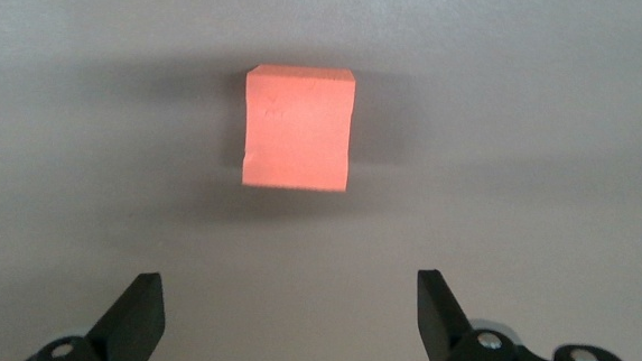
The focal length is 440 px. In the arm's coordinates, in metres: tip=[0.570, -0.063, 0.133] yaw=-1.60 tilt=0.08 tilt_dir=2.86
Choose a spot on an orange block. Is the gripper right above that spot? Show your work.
Orange block: pixel (298, 128)
Spot straight below the gripper: (306, 170)
Offset right in the picture ≈ -0.002 m
Offset up in the picture ≈ 0.040 m
Picture right, in the arm's axes = (cos(yaw), sin(yaw)) = (cos(-1.60), sin(-1.60)) = (-0.029, -1.000)
Picture up, in the arm's axes = (-sin(yaw), cos(yaw)) = (1.000, -0.029)
Move = offset right · picture right + offset up · picture up = -0.002 · (-0.029, -1.000) + 0.040 · (1.000, -0.029) = (0.040, 0.001) m
Goal = tip + move = (0.570, -0.063) + (0.040, 0.001) = (0.610, -0.062) m
Length of the move = √(0.040² + 0.001²) = 0.040 m
Lined up (within 0.02 m)? 0.040 ≥ 0.02, so no
